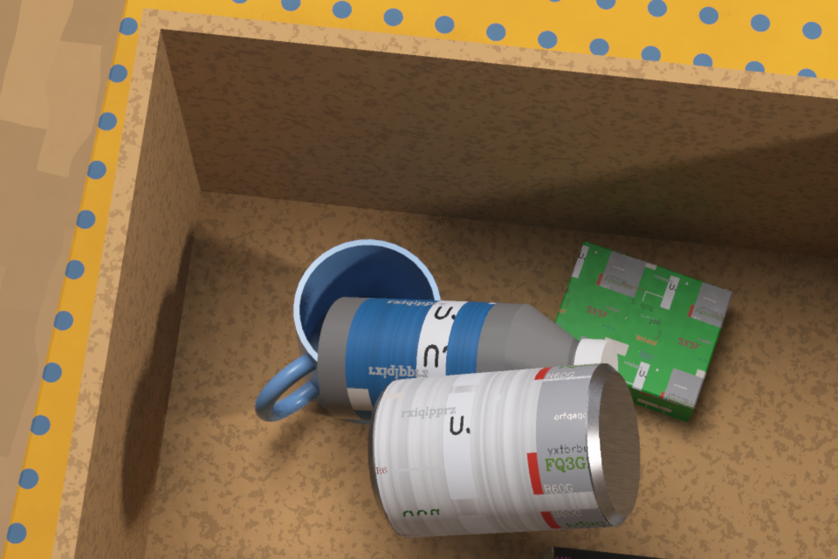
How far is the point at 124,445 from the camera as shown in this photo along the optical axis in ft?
3.461

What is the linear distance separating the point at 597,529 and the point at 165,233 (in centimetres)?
28.6

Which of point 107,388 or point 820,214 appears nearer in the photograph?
point 107,388

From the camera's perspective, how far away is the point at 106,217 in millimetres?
1233

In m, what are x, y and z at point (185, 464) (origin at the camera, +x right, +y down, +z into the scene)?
(-0.129, 0.102, 1.183)

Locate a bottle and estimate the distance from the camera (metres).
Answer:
(435,346), 1.030 metres

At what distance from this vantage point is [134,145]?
3.314 ft

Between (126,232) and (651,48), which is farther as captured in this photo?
(651,48)

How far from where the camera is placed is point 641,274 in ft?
3.904

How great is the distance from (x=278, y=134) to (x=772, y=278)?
0.298 meters

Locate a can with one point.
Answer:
[505, 452]

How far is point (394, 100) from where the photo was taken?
1080 mm

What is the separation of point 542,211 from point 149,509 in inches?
10.79

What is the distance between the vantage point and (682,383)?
1.170m

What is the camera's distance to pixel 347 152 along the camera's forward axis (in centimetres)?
115.4

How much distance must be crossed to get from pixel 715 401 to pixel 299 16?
33.5 centimetres

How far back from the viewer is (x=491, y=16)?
1.275 metres

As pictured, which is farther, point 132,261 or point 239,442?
point 239,442

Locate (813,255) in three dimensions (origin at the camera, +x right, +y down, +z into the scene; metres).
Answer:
(0.225, -0.014, 1.225)
